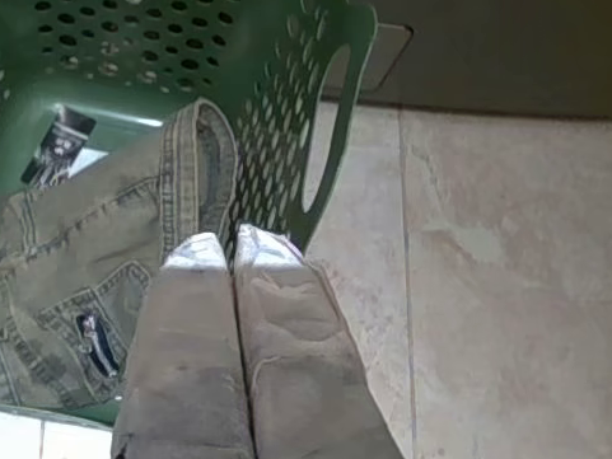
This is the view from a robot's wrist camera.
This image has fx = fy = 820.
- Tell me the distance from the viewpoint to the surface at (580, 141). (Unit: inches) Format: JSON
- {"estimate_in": 35}
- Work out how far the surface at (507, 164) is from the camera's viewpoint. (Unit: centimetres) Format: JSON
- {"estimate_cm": 86}
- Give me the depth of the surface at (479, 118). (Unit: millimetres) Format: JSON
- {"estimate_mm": 871}
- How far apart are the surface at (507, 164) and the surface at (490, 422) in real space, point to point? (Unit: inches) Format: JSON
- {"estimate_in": 10}
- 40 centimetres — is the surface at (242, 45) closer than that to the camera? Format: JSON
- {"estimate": false}
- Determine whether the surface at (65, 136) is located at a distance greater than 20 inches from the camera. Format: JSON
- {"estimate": true}
